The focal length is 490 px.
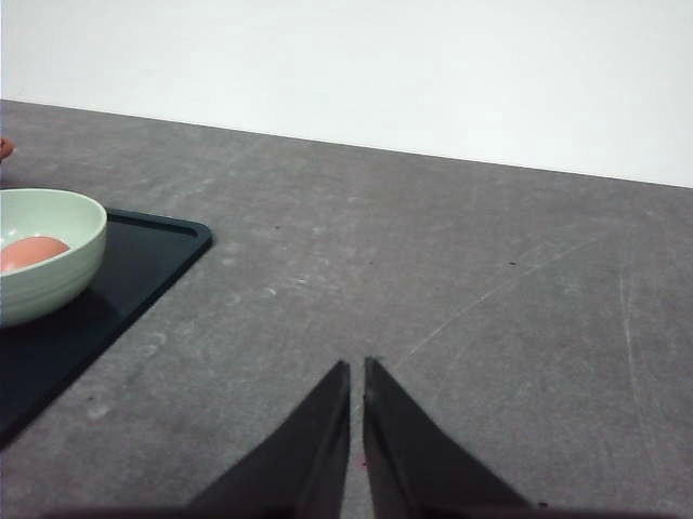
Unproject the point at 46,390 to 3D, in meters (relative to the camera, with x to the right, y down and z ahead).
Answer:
(-0.171, 0.073, 0.271)

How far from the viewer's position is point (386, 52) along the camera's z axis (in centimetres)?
66.2

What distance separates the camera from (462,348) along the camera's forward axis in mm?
342

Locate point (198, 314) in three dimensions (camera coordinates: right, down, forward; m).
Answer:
(-0.113, 0.040, 0.353)

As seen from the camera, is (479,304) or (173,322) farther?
(479,304)

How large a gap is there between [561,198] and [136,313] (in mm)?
497

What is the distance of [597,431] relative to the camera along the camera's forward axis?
0.940 feet

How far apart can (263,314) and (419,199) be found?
276 millimetres

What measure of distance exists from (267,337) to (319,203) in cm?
23.3

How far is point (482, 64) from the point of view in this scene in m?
0.649

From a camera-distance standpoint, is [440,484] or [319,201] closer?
[440,484]

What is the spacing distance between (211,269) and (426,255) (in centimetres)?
19.1

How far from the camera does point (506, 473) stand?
0.844ft

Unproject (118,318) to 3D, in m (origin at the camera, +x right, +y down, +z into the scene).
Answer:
(-0.159, 0.041, 0.330)

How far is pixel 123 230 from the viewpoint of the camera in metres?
0.444

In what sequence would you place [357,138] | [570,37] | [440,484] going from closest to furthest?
1. [440,484]
2. [570,37]
3. [357,138]

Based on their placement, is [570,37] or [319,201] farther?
[570,37]

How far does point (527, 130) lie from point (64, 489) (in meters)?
0.648

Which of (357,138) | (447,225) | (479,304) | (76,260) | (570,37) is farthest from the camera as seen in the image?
(357,138)

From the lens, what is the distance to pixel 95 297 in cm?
35.5

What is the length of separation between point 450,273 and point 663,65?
0.434m

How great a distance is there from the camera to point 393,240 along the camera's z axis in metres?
0.474

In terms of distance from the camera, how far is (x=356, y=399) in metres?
0.294
